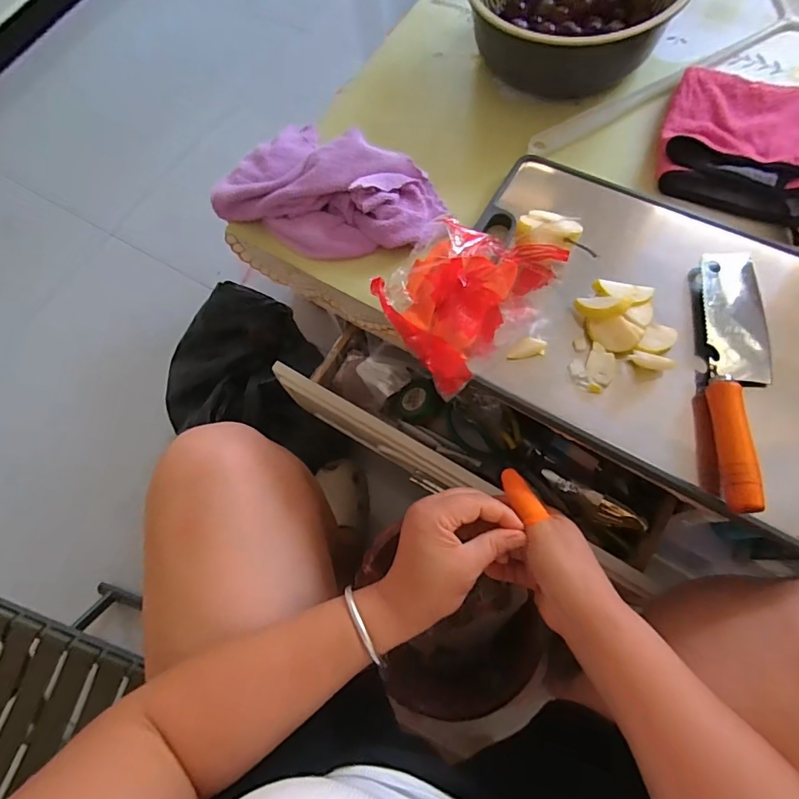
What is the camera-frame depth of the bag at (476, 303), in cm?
40.0
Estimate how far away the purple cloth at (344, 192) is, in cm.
47.0
